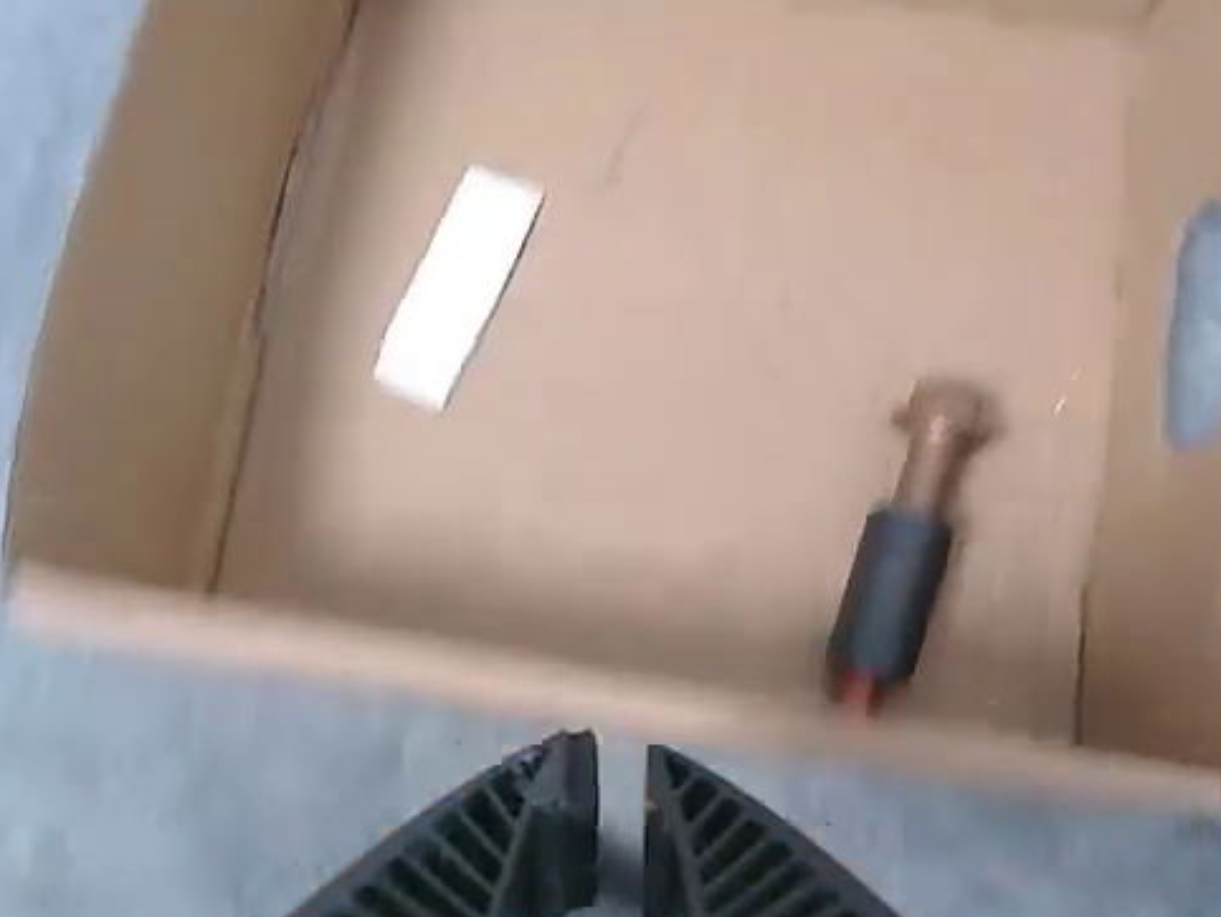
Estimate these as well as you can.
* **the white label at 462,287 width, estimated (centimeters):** 1.9
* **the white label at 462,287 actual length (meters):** 0.056
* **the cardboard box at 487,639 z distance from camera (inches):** 9.3
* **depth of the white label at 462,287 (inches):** 9.9
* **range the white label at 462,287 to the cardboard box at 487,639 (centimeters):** 7.8
